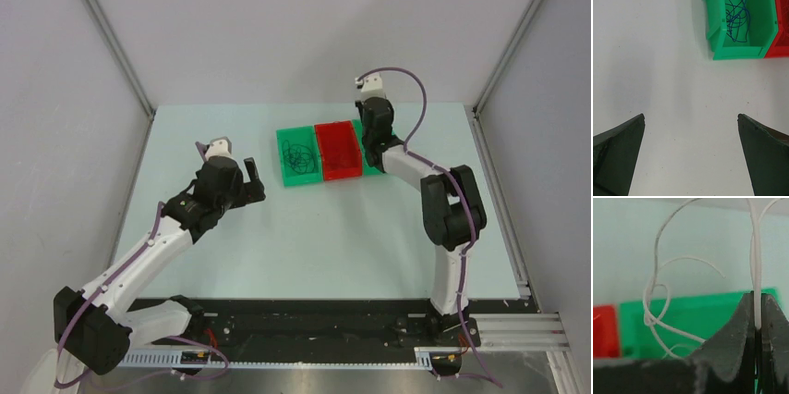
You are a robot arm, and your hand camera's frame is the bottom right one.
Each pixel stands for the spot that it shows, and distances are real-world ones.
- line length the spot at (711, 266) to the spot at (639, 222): 8.9 cm
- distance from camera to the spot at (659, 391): 3.5 cm
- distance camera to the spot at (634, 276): 34.8 cm
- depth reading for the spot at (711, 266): 36.3 cm
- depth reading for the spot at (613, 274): 34.6 cm
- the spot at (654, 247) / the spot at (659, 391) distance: 33.6 cm
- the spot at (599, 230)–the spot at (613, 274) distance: 5.3 cm
